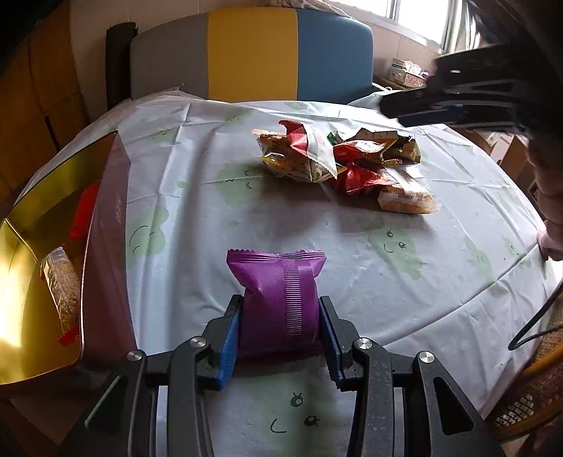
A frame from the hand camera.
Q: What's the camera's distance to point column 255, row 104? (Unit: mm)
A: 350 mm from the camera.
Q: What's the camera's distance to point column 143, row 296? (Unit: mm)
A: 125 mm from the camera.
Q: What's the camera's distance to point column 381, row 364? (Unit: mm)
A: 63 mm from the camera.
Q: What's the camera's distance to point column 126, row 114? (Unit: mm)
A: 330 mm from the camera.
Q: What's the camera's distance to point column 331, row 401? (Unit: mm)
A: 92 mm from the camera.
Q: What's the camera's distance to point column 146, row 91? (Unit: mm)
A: 627 mm from the camera.
